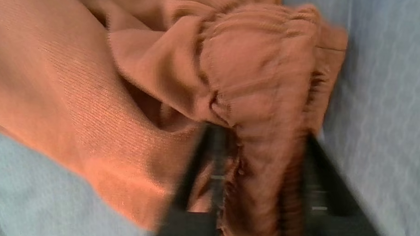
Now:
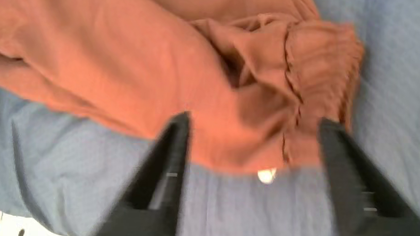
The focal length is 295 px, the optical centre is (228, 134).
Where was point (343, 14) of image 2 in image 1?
out of view
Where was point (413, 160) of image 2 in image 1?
[413, 205]
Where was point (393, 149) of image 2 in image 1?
[386, 190]
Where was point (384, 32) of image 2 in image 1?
[378, 16]
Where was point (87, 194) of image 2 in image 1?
[19, 214]
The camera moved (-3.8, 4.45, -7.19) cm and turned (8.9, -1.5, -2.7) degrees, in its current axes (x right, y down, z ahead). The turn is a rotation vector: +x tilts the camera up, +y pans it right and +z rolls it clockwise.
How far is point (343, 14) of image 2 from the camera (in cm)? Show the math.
Match in image 1: out of view, so can't triangulate
Depth ≈ 22.8 cm
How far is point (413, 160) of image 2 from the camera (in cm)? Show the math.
Match in image 1: (413, 205)
Lens distortion: small
Corrected for the turn = (413, 205) rotated by (-8.9, 1.5, 2.7) degrees = (430, 267)
Disparity in y = 267 - 160 = 107 px
Pixels from centre = 267 - 134 = 133 px
Depth = (focal length * move down - pixels from centre * move ahead) / disparity = (295 * 4.45 - 133 * (-7.19)) / 107 = (1312.75 - (-956.27)) / 107 = 2269.02 / 107 = 21.2 cm
